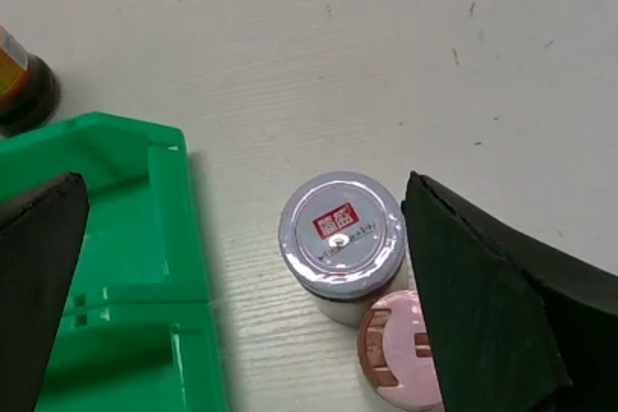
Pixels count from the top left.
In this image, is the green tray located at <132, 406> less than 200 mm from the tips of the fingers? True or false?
False.
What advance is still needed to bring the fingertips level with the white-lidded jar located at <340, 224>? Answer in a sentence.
Along the gripper's pointing direction, the white-lidded jar located at <340, 224> lies ahead of the fingertips by 63 mm.
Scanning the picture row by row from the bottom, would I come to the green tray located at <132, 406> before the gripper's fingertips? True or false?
True.
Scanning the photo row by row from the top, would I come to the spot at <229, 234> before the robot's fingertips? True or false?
False.
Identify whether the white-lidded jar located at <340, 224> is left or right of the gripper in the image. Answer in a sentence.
To bring the tool in line with the white-lidded jar located at <340, 224>, nudge it right.
